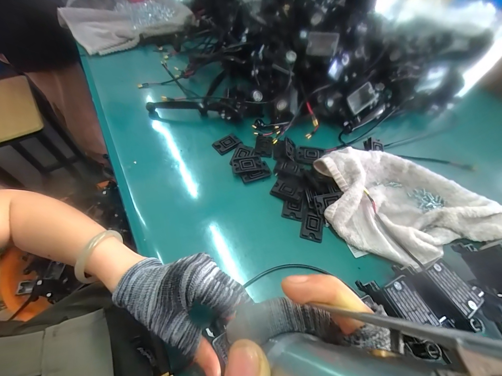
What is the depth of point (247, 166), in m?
0.393
